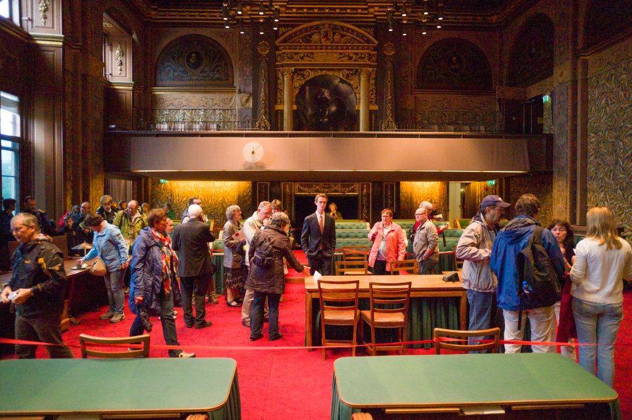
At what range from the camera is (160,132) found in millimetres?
10711

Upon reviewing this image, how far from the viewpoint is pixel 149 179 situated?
13680 millimetres

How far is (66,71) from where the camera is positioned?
8.27 m

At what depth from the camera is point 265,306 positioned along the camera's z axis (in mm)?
5586

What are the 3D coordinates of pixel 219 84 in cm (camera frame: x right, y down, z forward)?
(-353, -460, 1405)

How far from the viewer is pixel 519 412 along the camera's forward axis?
6.22 feet

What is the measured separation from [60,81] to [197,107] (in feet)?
19.9

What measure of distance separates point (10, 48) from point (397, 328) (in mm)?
8640

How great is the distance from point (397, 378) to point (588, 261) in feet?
5.88

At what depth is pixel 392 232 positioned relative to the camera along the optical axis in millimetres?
5422

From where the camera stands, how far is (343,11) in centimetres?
1342

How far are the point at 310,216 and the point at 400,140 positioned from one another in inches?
245

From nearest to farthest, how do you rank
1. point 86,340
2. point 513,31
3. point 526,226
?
point 86,340 → point 526,226 → point 513,31

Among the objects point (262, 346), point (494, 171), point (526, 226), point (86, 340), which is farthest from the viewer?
point (494, 171)

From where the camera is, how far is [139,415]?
1698 millimetres

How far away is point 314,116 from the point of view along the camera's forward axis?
1381 centimetres

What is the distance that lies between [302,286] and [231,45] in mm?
10250

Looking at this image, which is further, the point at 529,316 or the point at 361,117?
the point at 361,117

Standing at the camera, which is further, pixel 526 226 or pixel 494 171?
pixel 494 171

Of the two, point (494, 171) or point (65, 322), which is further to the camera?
point (494, 171)

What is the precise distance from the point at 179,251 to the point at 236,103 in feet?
33.1

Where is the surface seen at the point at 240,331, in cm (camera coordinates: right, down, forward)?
(-97, 156, 493)

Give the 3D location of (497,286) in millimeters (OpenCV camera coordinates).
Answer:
(1427, 601, 3016)
